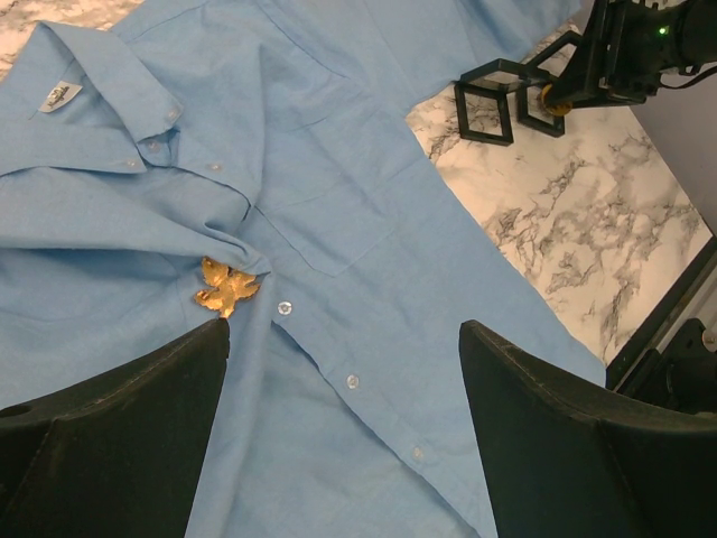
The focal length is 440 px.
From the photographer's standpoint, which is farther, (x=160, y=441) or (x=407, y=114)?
(x=407, y=114)

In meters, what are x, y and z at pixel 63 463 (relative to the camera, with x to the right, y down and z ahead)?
(-0.046, 0.029, 0.067)

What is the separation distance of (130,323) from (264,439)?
135 mm

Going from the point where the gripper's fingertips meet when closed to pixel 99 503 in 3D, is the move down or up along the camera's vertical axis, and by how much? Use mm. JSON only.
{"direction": "down", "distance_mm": 22}

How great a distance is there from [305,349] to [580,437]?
311mm

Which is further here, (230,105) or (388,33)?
(388,33)

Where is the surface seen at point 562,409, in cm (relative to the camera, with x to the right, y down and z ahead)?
(3.5, 2.3, 7.5)

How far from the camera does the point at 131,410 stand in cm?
8.7

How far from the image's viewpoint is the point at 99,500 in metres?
0.077

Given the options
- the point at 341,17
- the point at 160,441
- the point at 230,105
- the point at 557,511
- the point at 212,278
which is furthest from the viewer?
the point at 341,17

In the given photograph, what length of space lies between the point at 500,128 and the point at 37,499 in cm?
54.8

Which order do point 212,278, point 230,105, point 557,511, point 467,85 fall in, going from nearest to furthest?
point 557,511, point 212,278, point 230,105, point 467,85

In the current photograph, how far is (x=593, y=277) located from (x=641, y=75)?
0.730 ft

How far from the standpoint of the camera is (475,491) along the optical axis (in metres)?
0.399

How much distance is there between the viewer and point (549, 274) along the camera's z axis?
1.644ft

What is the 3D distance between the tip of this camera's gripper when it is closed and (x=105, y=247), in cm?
19.6

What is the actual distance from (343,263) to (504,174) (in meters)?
0.239

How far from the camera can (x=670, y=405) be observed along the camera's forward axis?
510mm

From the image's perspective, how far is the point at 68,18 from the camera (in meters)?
0.362

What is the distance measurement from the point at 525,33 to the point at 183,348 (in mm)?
606

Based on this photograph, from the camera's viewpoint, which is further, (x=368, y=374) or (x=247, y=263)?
(x=368, y=374)

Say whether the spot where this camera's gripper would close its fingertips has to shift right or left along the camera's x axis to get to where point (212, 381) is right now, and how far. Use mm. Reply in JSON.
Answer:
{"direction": "left", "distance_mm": 39}

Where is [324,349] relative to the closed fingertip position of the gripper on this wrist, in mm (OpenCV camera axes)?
(-25, 45, 225)

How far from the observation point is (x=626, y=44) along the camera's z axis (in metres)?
0.430

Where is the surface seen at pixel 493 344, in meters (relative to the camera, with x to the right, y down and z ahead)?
(0.035, 0.019, 0.117)

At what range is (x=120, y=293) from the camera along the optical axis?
1.014 ft

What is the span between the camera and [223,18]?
40.2cm
